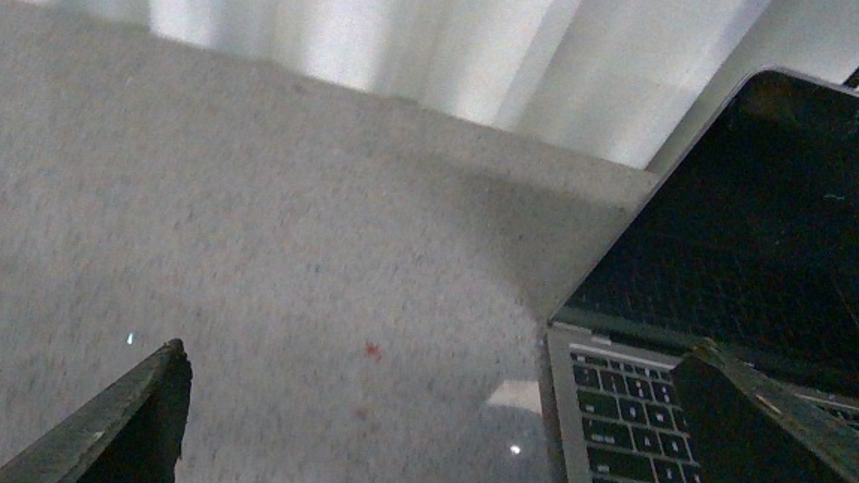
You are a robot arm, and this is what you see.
how much do we shift the wrist sideways to center the fingers on the keyboard at (621, 400)
In mm, please.
Answer:
right by 142
Is the keyboard at (621, 400) beyond where the jaws end up after a 400 mm advance along their pointing direction? True or false?
Answer:
False
Say whether I should move up or down, in my camera's view, to point at the keyboard at (621, 400).
Answer:
down
